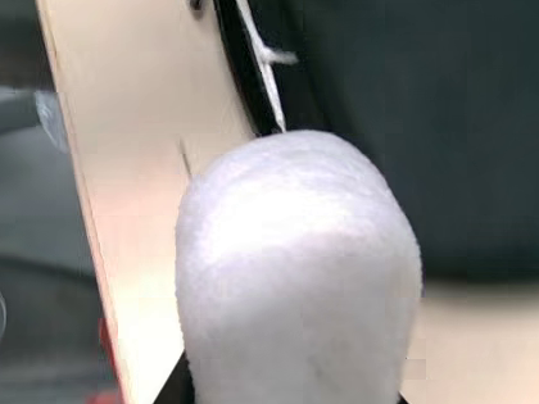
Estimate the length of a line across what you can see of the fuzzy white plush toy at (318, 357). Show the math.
True size ≈ 2.7 cm
Opposite edges: (186, 357), (406, 357)
Apparent size = 406 - 186 = 220 px
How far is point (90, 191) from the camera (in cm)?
20.7
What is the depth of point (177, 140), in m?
0.20
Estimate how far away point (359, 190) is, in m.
0.06
